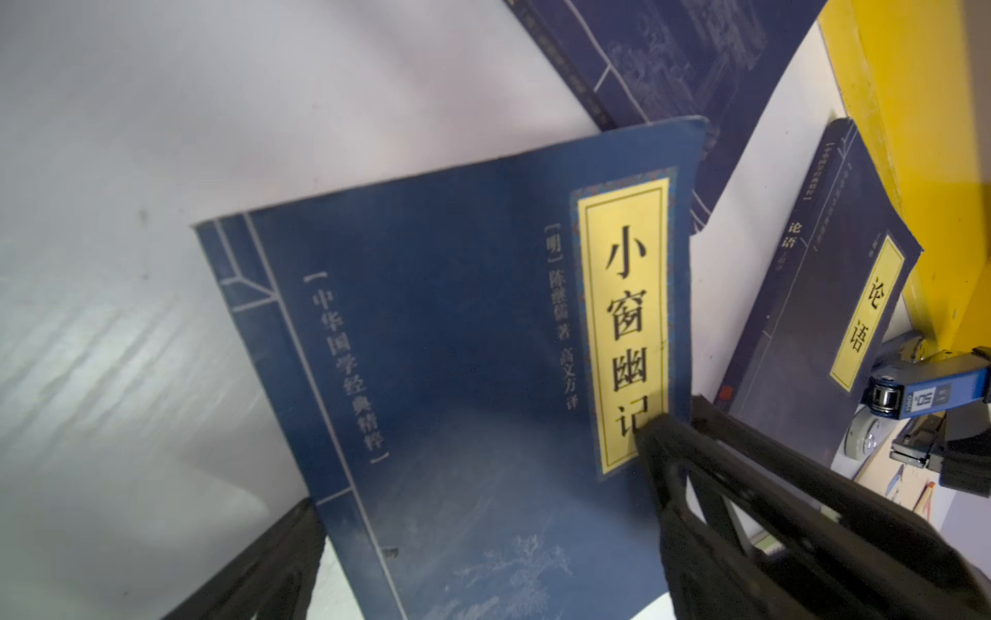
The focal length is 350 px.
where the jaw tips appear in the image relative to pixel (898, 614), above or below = above
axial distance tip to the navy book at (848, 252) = 14.2 centimeters
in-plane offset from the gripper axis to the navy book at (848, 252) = 21.8 centimeters to the right and 2.6 centimeters up
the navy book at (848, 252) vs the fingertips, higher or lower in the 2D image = higher
